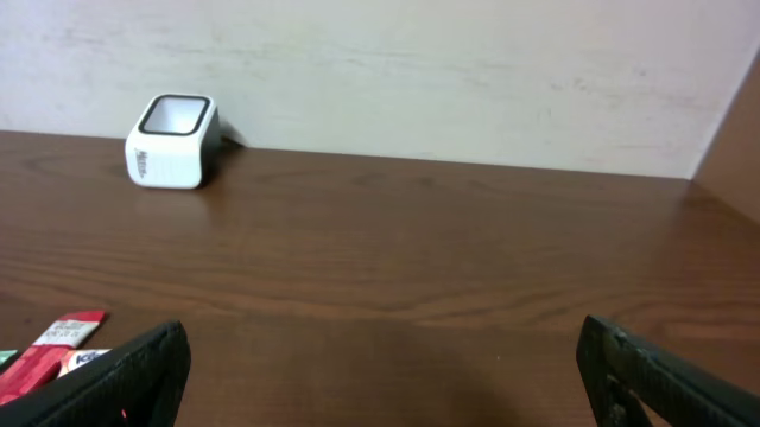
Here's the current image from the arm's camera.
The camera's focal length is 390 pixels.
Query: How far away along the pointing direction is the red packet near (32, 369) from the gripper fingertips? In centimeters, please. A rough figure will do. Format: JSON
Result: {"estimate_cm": 11}
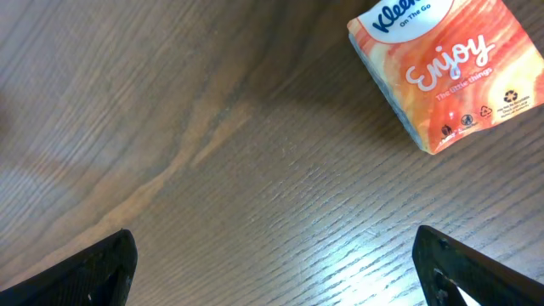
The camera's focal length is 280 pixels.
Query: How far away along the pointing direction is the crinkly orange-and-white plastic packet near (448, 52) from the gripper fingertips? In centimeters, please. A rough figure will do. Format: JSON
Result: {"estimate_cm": 5}
